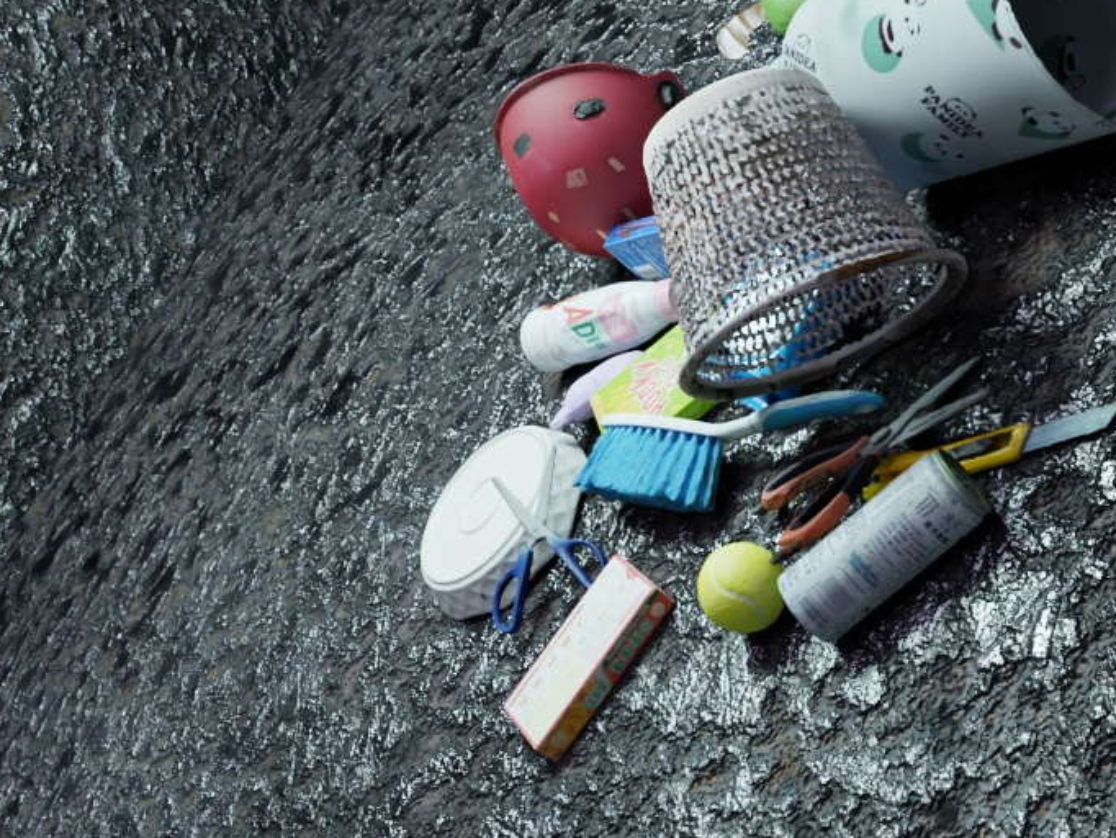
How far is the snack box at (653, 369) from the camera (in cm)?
134.1
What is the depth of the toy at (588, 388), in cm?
142.4
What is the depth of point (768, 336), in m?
1.225
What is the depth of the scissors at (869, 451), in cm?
109.3
